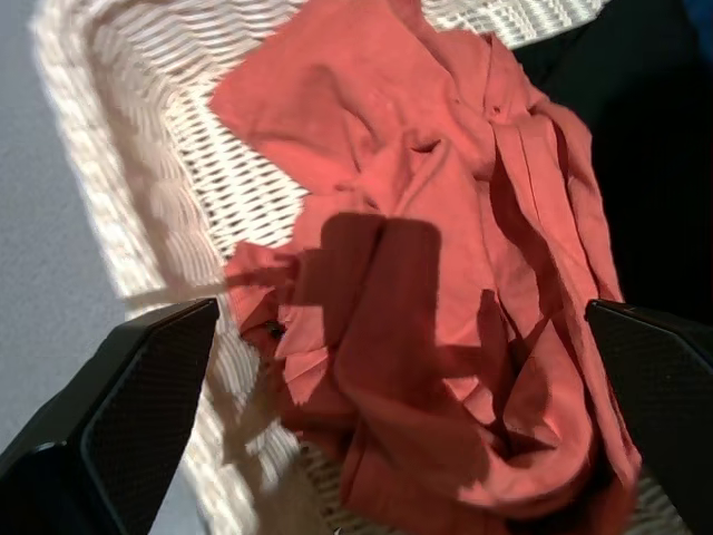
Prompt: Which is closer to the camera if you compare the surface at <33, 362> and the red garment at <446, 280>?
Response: red garment at <446, 280>

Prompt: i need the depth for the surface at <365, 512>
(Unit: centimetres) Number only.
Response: 17.2

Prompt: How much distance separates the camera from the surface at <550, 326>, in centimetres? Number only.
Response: 17.3

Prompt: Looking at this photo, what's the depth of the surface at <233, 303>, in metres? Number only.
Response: 0.199

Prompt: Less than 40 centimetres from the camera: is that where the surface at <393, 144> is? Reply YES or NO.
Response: YES.

